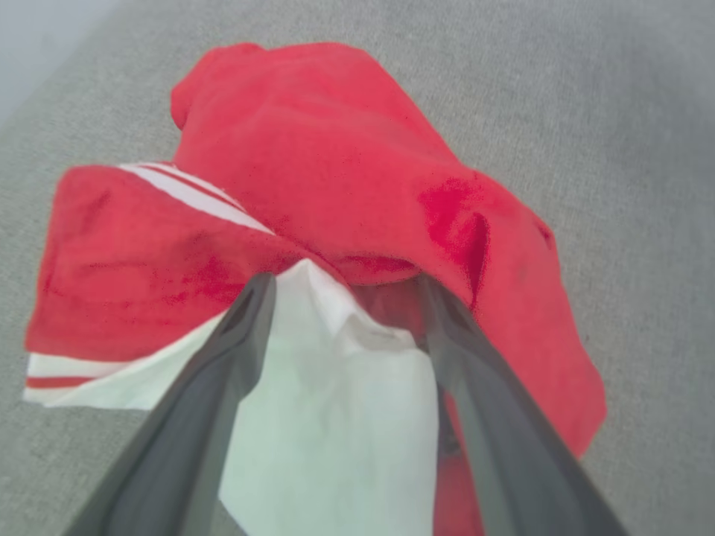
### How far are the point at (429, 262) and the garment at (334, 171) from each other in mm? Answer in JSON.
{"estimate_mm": 40}

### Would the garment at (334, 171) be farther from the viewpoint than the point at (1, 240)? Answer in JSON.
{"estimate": false}

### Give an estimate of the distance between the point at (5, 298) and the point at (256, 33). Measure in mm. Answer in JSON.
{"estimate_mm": 210}

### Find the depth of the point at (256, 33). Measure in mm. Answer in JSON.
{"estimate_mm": 234}

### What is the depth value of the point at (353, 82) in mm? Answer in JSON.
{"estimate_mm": 148}

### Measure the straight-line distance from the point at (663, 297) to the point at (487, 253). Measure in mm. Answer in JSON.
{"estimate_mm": 148}

